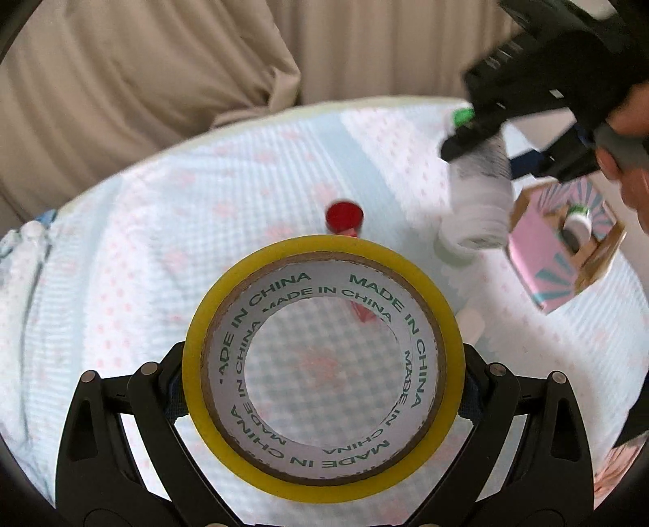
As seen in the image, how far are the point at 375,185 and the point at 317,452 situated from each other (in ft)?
1.332

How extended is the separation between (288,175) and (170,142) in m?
0.470

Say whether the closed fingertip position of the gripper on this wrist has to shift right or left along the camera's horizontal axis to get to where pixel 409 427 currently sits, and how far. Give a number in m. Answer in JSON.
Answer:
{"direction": "right", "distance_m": 0.029}

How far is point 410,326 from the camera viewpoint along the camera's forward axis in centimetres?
8.5

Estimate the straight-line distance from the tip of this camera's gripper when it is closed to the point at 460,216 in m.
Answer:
0.108

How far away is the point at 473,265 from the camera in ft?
1.035

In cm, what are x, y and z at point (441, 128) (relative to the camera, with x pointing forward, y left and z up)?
(53.7, -30.3, 31.9)

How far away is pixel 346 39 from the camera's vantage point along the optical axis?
0.521 meters

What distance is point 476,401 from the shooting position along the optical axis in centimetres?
6.0

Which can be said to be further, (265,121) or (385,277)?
(265,121)

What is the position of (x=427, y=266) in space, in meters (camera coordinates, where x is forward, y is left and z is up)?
(0.322, -0.142, -0.019)

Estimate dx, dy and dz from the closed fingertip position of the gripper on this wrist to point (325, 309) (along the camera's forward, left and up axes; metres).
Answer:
(0.165, -0.002, -0.033)

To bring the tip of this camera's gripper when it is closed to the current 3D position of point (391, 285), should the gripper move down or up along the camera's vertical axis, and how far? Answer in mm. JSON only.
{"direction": "up", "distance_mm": 23}

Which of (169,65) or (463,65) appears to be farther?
(463,65)

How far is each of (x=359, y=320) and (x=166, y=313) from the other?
10.30 inches

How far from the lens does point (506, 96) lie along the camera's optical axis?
0.075 meters

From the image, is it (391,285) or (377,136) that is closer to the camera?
(391,285)

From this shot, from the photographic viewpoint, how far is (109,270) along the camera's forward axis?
1.116 feet

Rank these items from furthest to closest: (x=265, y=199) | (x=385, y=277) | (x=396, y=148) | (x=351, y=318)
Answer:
(x=396, y=148), (x=265, y=199), (x=351, y=318), (x=385, y=277)

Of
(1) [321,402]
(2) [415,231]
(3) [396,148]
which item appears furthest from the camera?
(3) [396,148]

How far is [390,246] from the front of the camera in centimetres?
34.4

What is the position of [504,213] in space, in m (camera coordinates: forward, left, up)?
(0.125, -0.112, 0.024)

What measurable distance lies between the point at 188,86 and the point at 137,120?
18.7 centimetres

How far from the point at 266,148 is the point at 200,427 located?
537 mm

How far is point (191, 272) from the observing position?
33.3 centimetres

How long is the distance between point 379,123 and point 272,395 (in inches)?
23.47

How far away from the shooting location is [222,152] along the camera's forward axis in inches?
20.23
